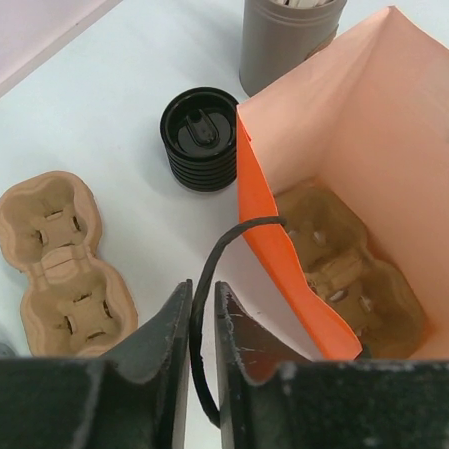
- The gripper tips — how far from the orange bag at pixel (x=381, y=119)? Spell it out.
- twenty-three centimetres
